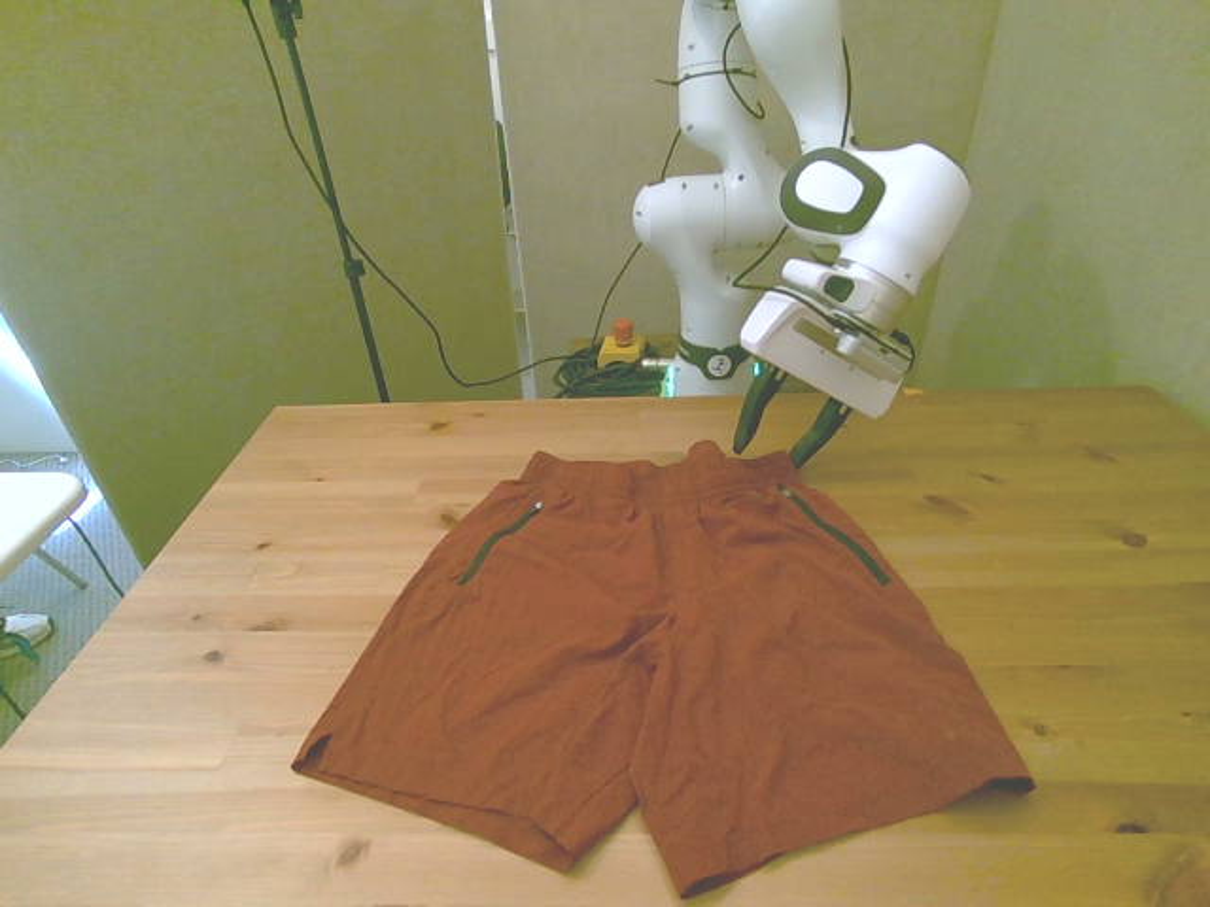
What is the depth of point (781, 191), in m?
0.773
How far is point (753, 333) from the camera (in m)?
0.734
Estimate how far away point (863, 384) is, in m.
0.792
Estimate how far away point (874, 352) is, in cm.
77.9
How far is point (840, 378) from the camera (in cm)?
77.9
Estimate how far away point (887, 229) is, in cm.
71.8
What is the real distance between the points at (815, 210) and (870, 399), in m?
0.210
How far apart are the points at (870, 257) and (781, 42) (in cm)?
27.3
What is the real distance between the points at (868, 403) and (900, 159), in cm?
24.6
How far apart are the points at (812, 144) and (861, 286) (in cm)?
25.1
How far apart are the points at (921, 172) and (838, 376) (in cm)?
20.8
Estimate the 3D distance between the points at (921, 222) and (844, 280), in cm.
9.0
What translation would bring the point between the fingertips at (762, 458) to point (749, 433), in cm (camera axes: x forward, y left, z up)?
-3.3, 2.1, 2.6
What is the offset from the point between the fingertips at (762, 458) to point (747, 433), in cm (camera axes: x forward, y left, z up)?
-3.4, 2.3, 2.6
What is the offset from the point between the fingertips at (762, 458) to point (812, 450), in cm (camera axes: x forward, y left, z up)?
0.3, -5.5, 0.8
